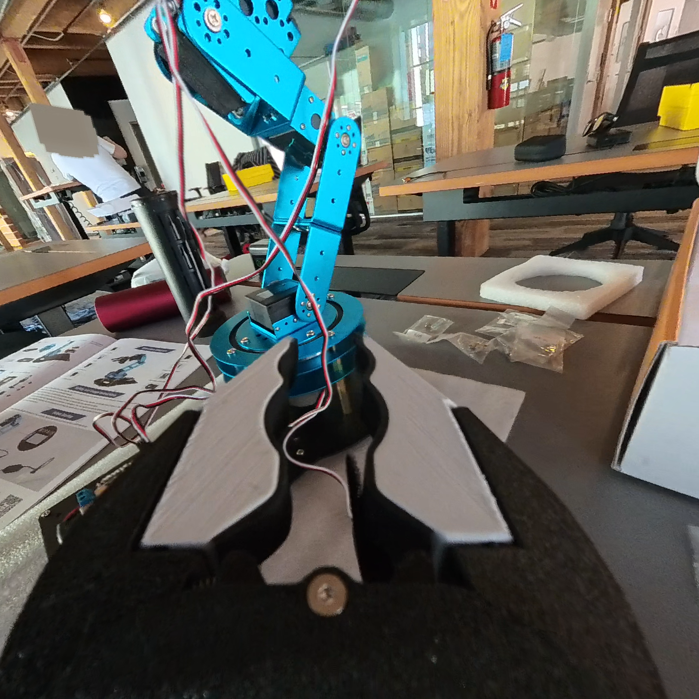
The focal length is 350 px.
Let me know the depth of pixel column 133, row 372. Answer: 41.9 centimeters
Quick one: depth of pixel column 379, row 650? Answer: 4.3 centimeters
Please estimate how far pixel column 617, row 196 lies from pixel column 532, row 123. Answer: 338.5 centimeters
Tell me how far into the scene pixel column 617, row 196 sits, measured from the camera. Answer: 94.7 centimeters
